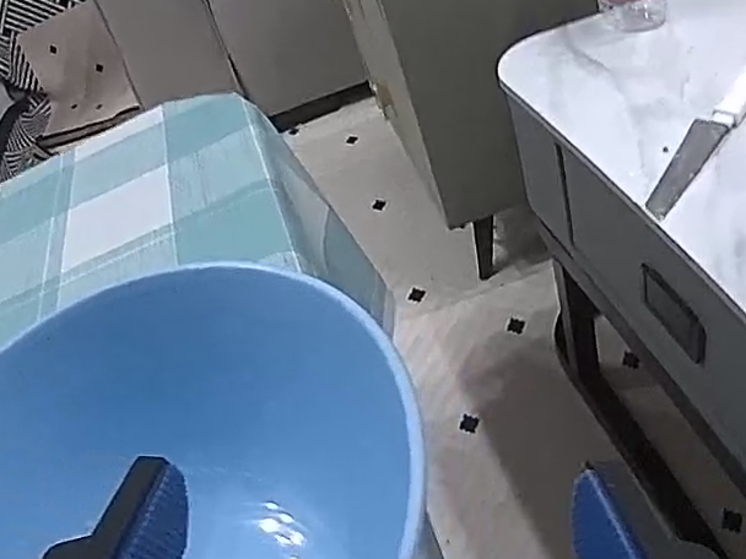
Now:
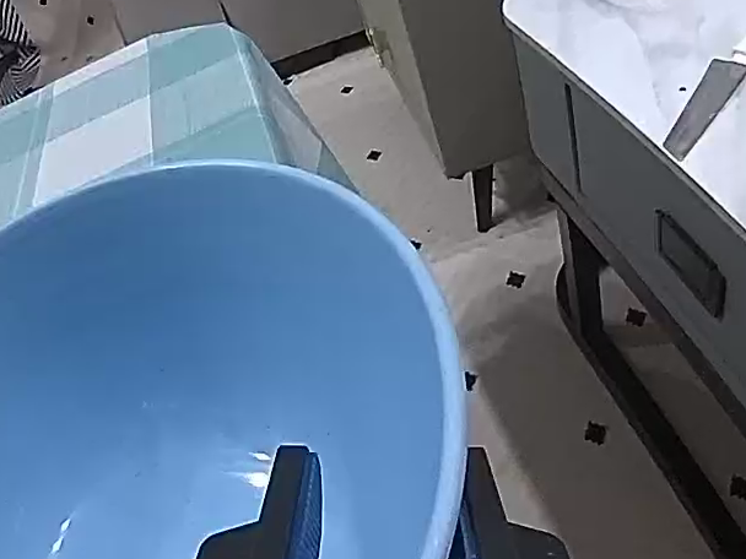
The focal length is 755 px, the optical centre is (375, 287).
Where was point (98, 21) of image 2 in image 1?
[107, 69]
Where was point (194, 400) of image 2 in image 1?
[221, 455]
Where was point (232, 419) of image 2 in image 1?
[244, 476]
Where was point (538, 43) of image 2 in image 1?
[530, 106]
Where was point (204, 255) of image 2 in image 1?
[229, 335]
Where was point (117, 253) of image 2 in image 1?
[154, 332]
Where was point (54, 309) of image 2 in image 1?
[100, 379]
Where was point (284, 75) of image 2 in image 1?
[291, 127]
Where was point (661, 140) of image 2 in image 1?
[644, 200]
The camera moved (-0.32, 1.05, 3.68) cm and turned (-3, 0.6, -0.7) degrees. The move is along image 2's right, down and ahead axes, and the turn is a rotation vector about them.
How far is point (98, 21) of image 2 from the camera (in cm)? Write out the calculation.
Same point in image 1: (107, 69)
Lens distortion: too large to triangulate
Estimated depth ~ 192.6 cm
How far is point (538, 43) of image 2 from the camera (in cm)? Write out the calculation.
Same point in image 1: (530, 106)
Lens distortion: too large to triangulate
Estimated depth ~ 53.7 cm
